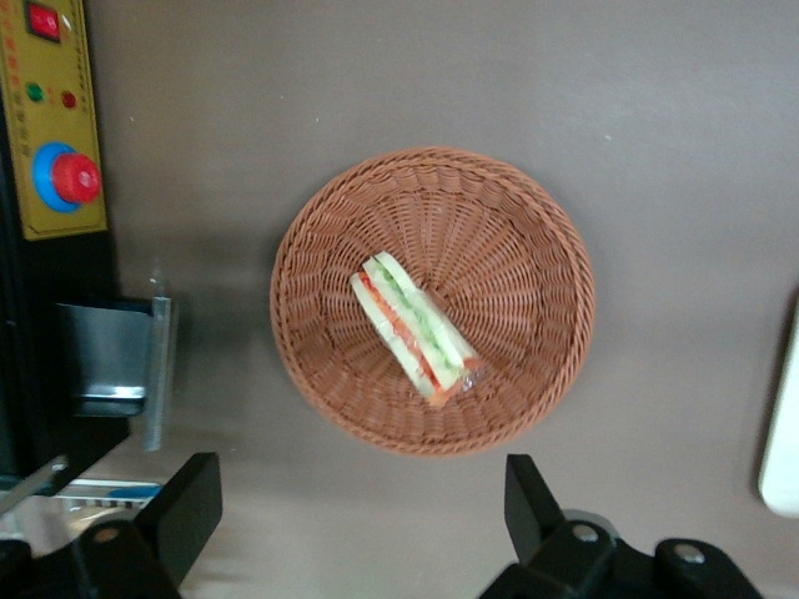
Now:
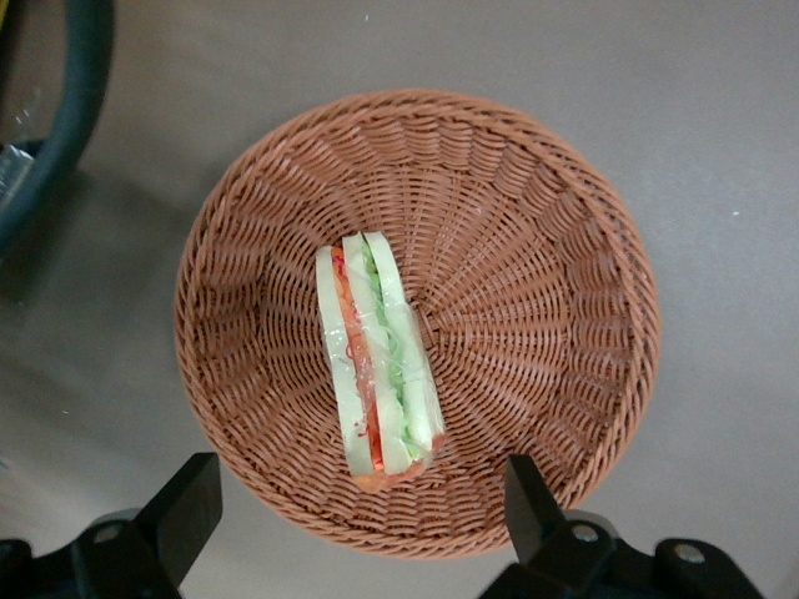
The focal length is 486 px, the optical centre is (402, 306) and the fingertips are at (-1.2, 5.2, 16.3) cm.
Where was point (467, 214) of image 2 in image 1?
[433, 215]
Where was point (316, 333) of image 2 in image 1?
[371, 331]
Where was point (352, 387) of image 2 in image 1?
[406, 351]
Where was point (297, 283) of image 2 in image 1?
[346, 304]
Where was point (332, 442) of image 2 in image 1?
[412, 396]
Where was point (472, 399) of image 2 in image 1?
[489, 330]
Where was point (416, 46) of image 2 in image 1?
[355, 124]
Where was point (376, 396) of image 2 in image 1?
[421, 350]
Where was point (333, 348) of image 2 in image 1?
[386, 334]
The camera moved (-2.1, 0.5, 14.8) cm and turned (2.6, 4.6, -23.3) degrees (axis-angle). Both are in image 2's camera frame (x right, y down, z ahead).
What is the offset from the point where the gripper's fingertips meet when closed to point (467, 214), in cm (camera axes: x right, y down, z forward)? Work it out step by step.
In image 1: (433, 215)
Lens distortion: small
Corrected for the turn = (433, 215) rotated by (-2.6, -4.6, 23.3) degrees = (424, 249)
Shift in x = 424 - 467 = -43 px
Pixels from centre = 424 - 402 = 22 px
Depth = (focal length · move right - pixels from centre · move ahead) / shift = (486 · (-2.1) - 22 · 14.8) / (-43) = (-1020.6 - 325.6) / (-43) = -1346.2 / (-43) = 31.3 cm
Right of the camera = (x - centre x) · depth / focal length = (467 - 402) · 31.3 / 486 = 4.2 cm
Down from the camera = (y - centre y) · depth / focal length = (214 - 306) · 31.3 / 486 = -5.9 cm
From the fingertips = (right, down, depth) - fingertips = (4.2, -5.9, 31.3) - (-1.2, 5.2, 16.3) = (5.4, -11.1, 15.0) cm
Between the fingers? no
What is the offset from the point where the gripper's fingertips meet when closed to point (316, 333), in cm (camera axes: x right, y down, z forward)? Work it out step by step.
In image 1: (371, 331)
Lens distortion: small
Corrected for the turn = (371, 331) rotated by (-2.6, -4.6, 23.3) degrees = (321, 331)
Shift in x = 321 - 316 = 5 px, too small to triangulate
Estimated depth ≈ 33.8 cm
Right of the camera = (x - centre x) · depth / focal length = (316 - 402) · 33.8 / 486 = -6.0 cm
Down from the camera = (y - centre y) · depth / focal length = (333 - 306) · 33.8 / 486 = 1.9 cm
From the fingertips = (right, down, depth) - fingertips = (-6.0, 1.9, 33.8) - (-1.2, 5.2, 16.3) = (-4.8, -3.3, 17.5) cm
Between the fingers? no
